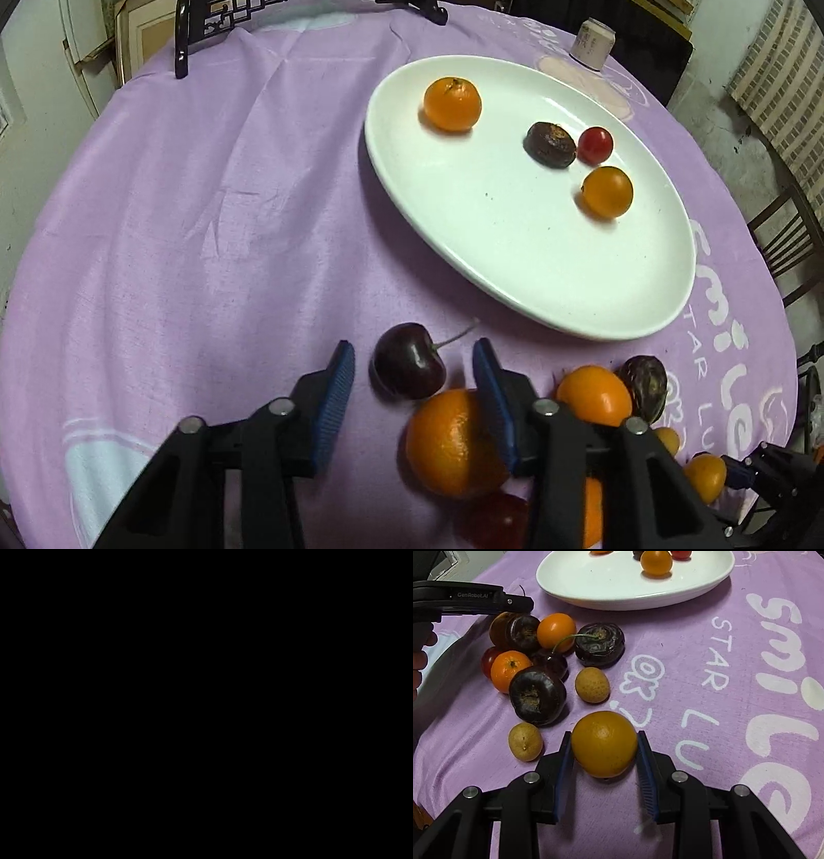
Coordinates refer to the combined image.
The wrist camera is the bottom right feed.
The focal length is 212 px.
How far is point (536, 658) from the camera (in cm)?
16.7
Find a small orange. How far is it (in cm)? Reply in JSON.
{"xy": [604, 742], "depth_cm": 9.9}
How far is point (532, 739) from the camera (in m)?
0.13
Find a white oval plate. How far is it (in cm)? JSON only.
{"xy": [575, 573], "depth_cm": 26.5}
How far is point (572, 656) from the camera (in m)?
0.18
